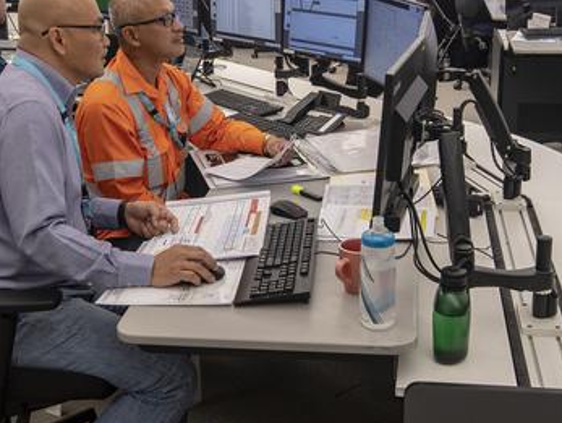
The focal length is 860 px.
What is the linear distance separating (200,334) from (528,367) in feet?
1.86

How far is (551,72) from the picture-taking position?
4823mm

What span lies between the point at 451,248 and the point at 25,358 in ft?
2.95

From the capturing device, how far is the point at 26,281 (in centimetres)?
182

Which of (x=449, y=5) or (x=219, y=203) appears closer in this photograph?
(x=219, y=203)

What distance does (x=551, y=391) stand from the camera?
1.39 meters

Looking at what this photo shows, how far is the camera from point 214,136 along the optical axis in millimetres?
2590

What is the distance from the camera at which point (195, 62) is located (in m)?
3.49

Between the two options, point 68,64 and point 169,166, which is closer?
point 68,64

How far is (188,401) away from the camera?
1864 mm

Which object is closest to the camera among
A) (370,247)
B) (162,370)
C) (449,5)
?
(370,247)

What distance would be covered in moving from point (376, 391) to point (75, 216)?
115 cm

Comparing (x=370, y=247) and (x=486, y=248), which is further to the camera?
(x=486, y=248)

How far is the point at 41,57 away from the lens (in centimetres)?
190

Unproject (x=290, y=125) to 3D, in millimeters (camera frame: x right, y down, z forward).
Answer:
(31, -282, 2804)

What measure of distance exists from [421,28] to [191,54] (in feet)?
5.42

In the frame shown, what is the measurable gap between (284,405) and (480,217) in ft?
2.78

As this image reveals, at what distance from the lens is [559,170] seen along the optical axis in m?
2.46

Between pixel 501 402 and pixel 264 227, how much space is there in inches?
27.7

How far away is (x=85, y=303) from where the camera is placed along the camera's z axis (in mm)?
1891

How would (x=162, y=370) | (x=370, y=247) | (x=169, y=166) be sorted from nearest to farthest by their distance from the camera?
(x=370, y=247), (x=162, y=370), (x=169, y=166)

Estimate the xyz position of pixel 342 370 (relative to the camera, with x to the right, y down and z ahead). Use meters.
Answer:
(0.19, 0.49, 2.71)

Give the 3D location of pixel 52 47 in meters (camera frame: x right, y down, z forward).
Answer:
(-0.52, -0.37, 1.90)
